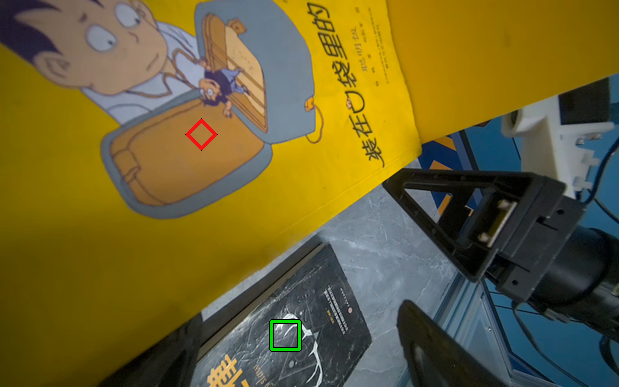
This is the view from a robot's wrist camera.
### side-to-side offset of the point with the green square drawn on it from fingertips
1.6 cm to the left, approximately.

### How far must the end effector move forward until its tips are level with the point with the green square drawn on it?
8.2 cm from the fingertips.

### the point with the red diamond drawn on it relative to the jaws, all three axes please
About 3.8 cm to the left, 6.8 cm up and 2.4 cm forward.

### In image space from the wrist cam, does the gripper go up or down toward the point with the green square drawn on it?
Shift down, then it points at the point with the green square drawn on it.

